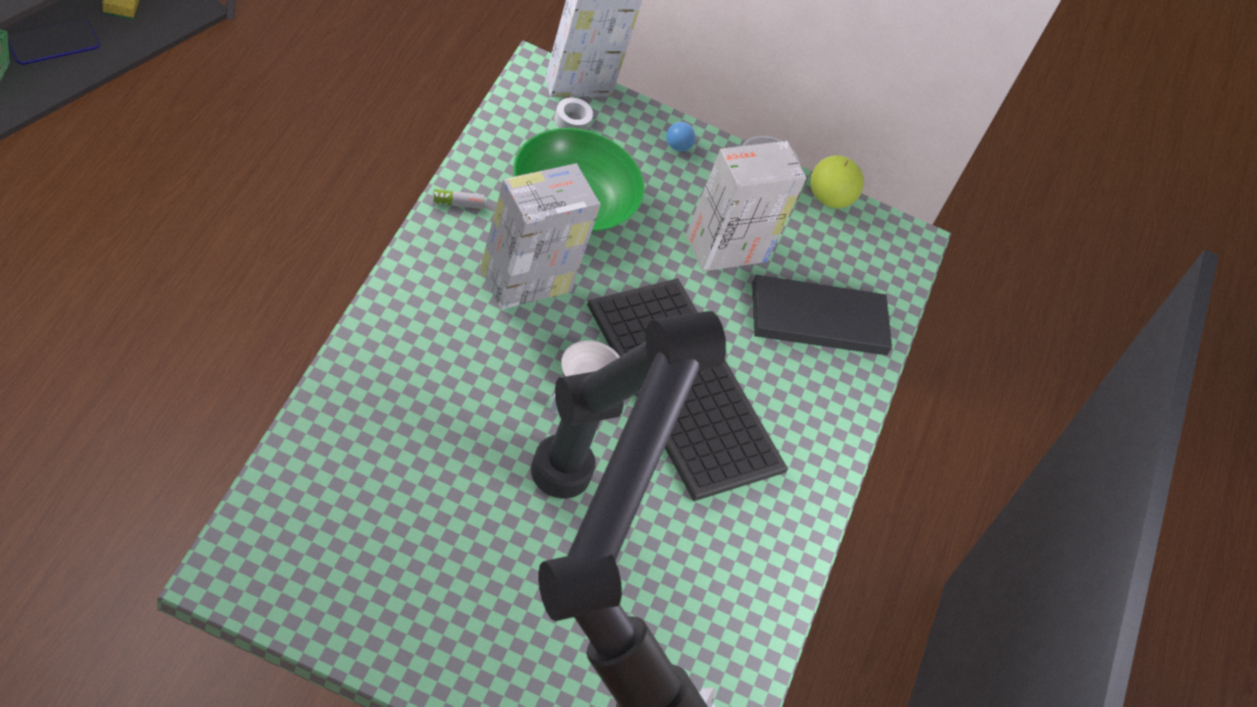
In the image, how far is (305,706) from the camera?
2.633 metres

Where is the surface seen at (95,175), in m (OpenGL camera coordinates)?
(-0.947, 0.317, -3.122)

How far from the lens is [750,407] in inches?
84.84

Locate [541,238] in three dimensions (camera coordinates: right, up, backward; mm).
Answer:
(-103, 137, -2080)

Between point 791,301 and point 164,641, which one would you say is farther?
point 164,641

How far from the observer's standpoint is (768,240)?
2.275 metres

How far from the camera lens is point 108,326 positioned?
115.88 inches

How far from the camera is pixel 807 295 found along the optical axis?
89.56 inches

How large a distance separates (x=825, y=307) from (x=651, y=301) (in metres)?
0.231

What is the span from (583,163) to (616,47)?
0.542 feet

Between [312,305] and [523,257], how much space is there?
1.057 metres

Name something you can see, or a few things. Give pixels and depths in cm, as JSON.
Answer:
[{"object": "keyboard", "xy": [714, 406], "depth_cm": 213.9}, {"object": "box", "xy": [821, 315], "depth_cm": 226.0}]

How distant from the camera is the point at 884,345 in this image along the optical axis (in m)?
2.255

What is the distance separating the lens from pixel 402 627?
1.889 meters

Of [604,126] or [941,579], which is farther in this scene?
[941,579]

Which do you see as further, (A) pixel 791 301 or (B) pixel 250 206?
(B) pixel 250 206

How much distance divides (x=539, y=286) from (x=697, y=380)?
0.227m

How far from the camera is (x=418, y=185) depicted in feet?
10.766
